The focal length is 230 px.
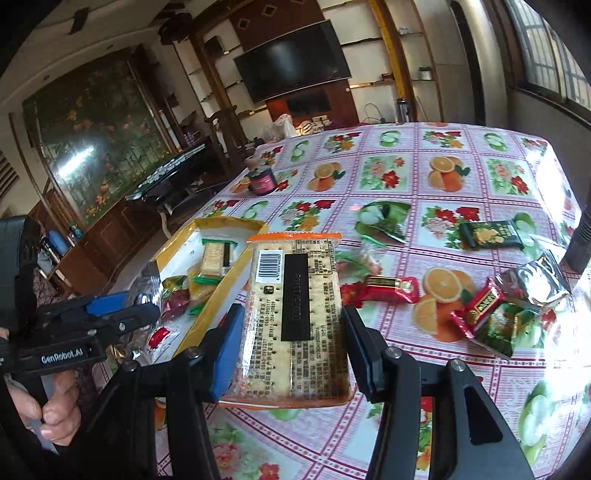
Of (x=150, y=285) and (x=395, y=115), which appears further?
(x=395, y=115)

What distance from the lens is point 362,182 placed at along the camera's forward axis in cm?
39.9

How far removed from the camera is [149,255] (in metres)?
2.295

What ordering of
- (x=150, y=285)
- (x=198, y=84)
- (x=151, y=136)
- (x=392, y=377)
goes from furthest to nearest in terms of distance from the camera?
(x=151, y=136)
(x=198, y=84)
(x=150, y=285)
(x=392, y=377)

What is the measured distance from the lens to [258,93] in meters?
2.235

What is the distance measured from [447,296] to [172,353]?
0.331 m

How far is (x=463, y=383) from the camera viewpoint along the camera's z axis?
5.2 centimetres

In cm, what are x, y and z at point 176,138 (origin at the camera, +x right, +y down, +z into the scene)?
(-181.8, -174.1, 292.7)

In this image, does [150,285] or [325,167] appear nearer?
[150,285]

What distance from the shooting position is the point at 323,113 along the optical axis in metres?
2.227

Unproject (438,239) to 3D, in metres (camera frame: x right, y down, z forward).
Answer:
(0.188, -0.014, 0.251)

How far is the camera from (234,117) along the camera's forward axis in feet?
5.166

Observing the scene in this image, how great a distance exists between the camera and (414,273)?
231 millimetres

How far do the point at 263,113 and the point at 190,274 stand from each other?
9.237 ft

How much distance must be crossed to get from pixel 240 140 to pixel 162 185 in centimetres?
72.6

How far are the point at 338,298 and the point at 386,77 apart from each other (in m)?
2.422

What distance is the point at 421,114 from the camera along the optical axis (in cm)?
165.1

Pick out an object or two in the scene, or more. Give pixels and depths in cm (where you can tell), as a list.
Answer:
- green wrapper (384, 218): 27.7 cm
- tray (229, 273): 27.8 cm
- orange-edged cracker pack (296, 314): 11.5 cm
- dark green pack (491, 235)
- silver pack (532, 281)
